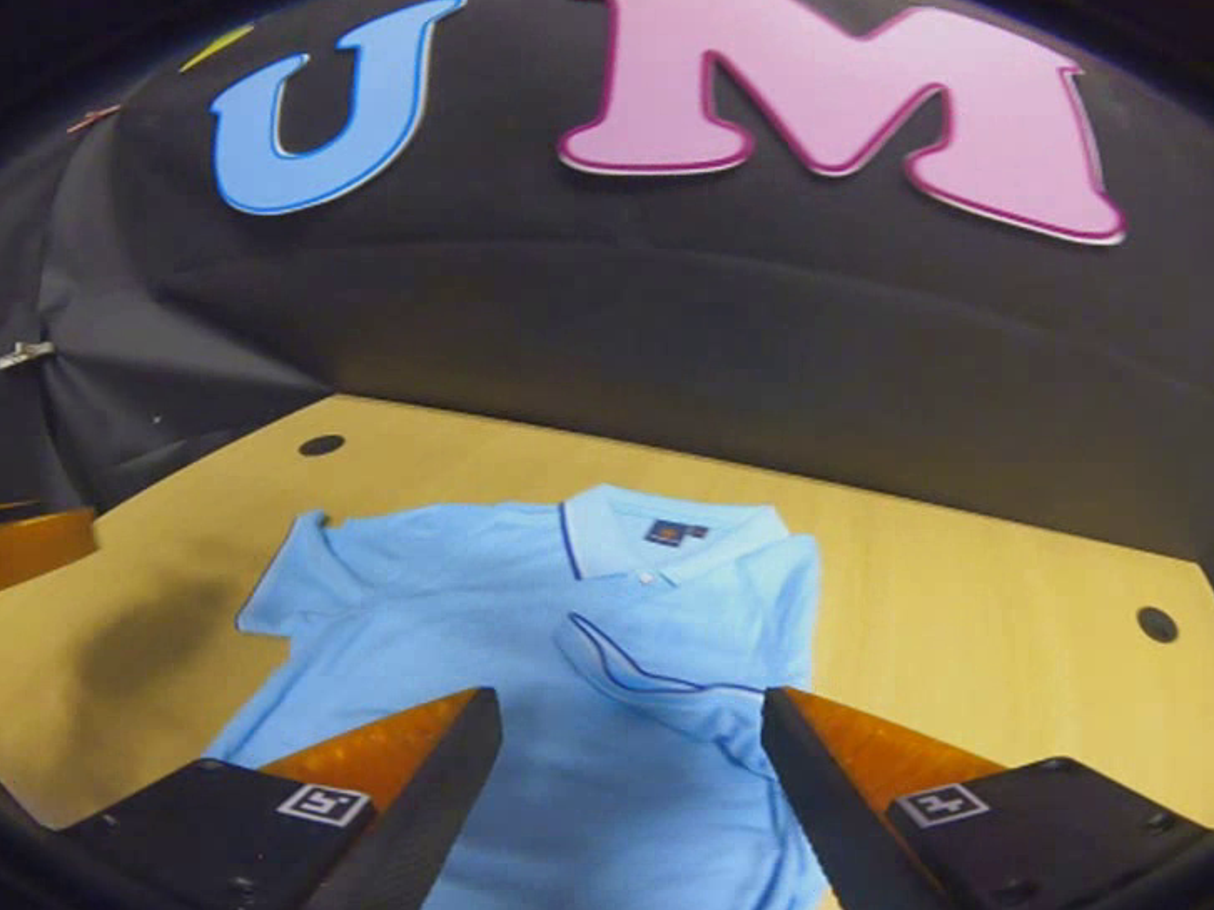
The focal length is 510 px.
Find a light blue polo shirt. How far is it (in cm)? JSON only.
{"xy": [617, 603], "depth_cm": 33.2}
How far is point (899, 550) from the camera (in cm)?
40.0
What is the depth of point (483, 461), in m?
0.485
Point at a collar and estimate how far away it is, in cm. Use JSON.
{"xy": [750, 528], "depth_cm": 40.2}
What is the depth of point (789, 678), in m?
0.281
